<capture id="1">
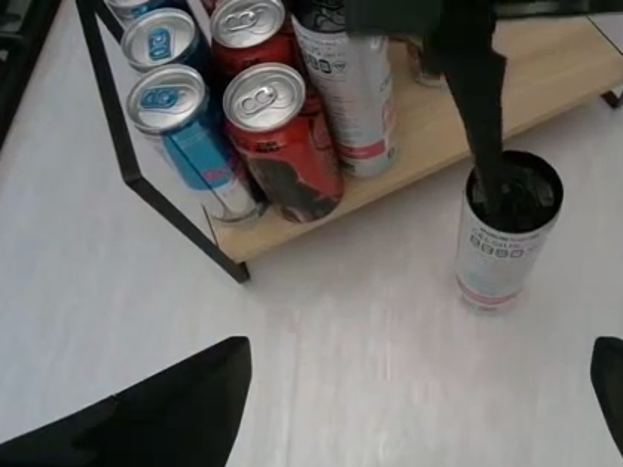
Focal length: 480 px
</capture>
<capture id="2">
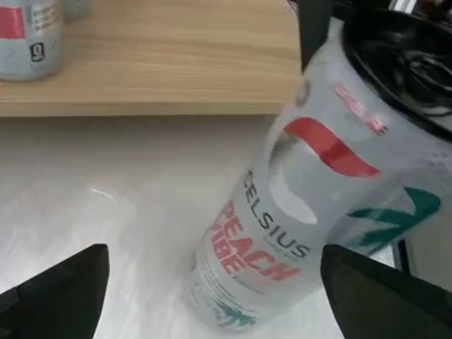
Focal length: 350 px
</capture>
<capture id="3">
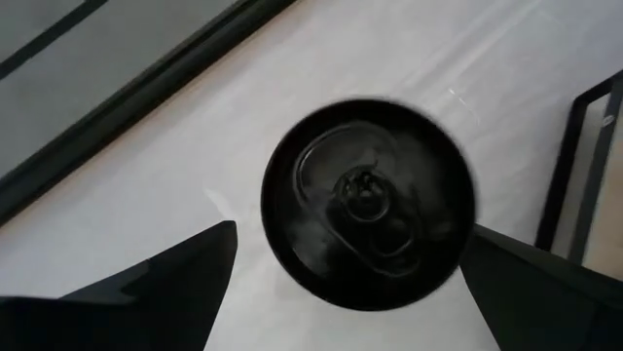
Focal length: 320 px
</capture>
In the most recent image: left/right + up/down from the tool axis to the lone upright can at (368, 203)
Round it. Right 0 cm, up 2 cm
